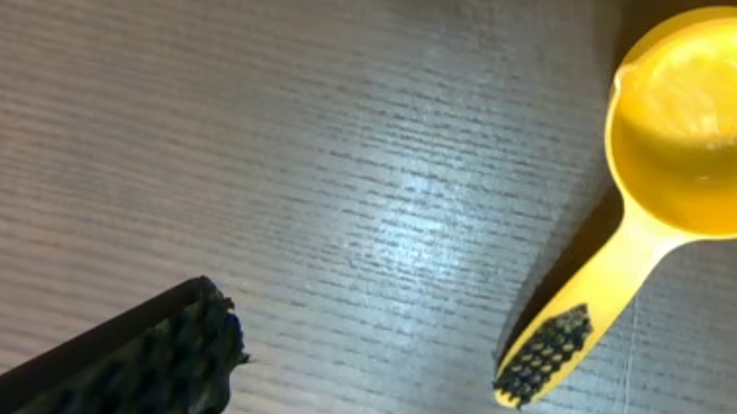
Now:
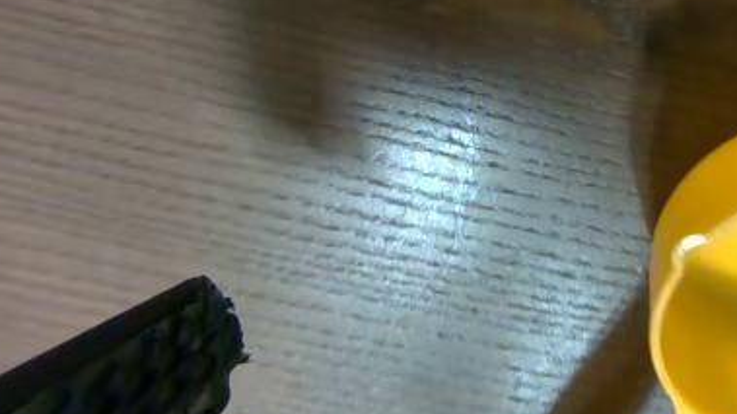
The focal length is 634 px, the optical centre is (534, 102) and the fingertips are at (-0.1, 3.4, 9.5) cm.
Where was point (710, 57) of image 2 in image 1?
out of view
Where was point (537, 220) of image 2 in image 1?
[533, 98]
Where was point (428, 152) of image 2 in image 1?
[462, 50]
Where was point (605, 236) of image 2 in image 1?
[578, 110]
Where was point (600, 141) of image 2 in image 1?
[573, 42]
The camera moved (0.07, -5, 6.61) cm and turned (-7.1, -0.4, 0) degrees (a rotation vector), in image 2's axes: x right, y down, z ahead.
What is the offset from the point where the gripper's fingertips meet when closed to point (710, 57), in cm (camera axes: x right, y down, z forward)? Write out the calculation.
In image 1: out of view, so can't triangulate
Estimated depth ~ 11.8 cm
Right of the camera = (x - centre x) * depth / focal length = (710 - 534) * 11.8 / 634 = 3.3 cm
Down from the camera = (y - centre y) * depth / focal length = (57 - 102) * 11.8 / 634 = -0.8 cm
From the fingertips = (right, down, depth) - fingertips = (3.3, -0.8, 11.8) - (-0.1, 3.4, 9.5) = (3.4, -4.2, 2.3) cm
Would closing now pinch that exact spot? no
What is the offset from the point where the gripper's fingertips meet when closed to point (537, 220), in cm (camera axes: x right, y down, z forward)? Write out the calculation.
In image 1: (533, 98)
Lens distortion: small
Corrected for the turn = (533, 98) rotated by (7.1, 0.4, 0) degrees = (537, 19)
Parallax in y = 19 - 220 = -201 px
Pixels from centre = 19 - 102 = -83 px
Depth = (focal length * move down - pixels from centre * move ahead) / parallax = (634 * (-5) - (-83) * 6.61) / (-201) = (-3170 - (-548.63)) / (-201) = -2621.37 / (-201) = 13.0 cm
Right of the camera = (x - centre x) * depth / focal length = (537 - 534) * 13.0 / 634 = 0.1 cm
Down from the camera = (y - centre y) * depth / focal length = (220 - 102) * 13.0 / 634 = 2.4 cm
From the fingertips = (right, down, depth) - fingertips = (0.1, 2.4, 13.0) - (-0.1, 3.4, 9.5) = (0.2, -1.0, 3.5) cm
Would closing now pinch that exact spot? no
